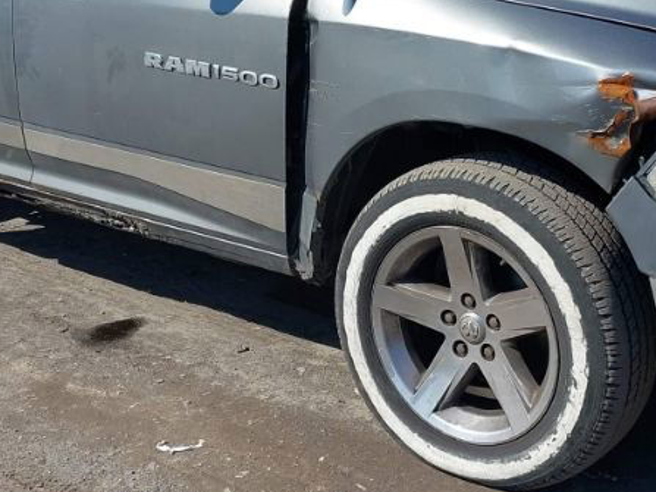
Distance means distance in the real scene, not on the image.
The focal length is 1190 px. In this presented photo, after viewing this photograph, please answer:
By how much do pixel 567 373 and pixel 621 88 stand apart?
0.73m

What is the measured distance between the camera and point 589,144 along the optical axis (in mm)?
2821

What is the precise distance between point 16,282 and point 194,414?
4.81ft

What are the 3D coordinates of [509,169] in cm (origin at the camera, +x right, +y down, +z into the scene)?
(46, -20, 302)

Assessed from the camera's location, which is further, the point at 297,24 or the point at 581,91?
the point at 297,24

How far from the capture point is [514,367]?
3.18 m

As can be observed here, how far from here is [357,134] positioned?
3.26 m

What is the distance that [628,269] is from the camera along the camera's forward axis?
289 cm

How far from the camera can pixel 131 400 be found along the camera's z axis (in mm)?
3870

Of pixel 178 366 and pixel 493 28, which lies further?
pixel 178 366

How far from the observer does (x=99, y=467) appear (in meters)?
3.48

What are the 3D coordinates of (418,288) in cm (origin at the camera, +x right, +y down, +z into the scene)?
(25, 11, 330)

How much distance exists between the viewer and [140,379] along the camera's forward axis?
401cm

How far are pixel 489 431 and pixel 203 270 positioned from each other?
2013 mm

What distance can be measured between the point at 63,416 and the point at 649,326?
185 centimetres

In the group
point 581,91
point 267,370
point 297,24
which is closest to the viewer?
point 581,91

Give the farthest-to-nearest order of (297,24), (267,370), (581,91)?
1. (267,370)
2. (297,24)
3. (581,91)

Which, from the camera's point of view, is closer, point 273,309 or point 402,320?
point 402,320

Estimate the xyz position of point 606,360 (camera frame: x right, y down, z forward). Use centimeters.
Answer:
(68, 28, 291)

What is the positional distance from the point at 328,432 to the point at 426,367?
38 cm

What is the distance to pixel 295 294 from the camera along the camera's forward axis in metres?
4.72

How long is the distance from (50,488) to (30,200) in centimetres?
134

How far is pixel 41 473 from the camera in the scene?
3.46m
